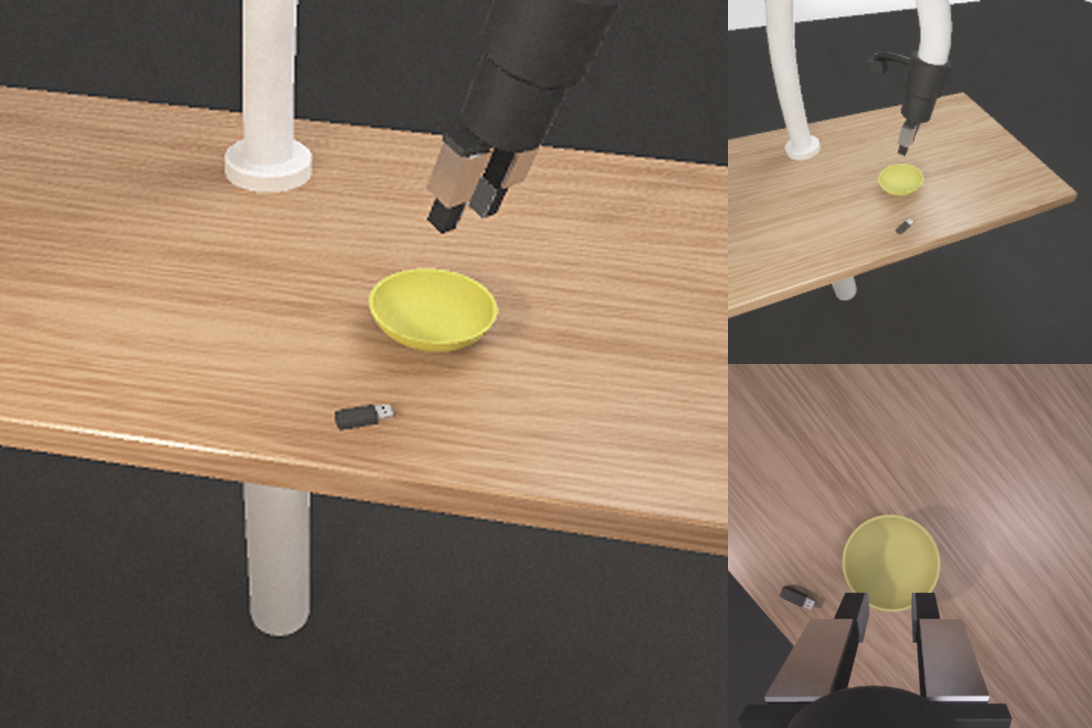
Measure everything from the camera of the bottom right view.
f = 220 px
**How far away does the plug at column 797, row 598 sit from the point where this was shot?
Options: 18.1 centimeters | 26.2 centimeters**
26.2 centimeters

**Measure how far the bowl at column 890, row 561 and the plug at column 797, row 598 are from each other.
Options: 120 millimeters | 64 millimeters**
120 millimeters

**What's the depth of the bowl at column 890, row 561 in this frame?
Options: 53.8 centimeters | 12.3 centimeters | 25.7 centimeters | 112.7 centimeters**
25.7 centimeters

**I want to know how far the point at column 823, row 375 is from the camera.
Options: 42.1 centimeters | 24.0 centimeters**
24.0 centimeters

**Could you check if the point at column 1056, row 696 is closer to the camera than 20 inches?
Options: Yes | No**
Yes

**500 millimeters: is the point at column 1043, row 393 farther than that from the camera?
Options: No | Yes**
No

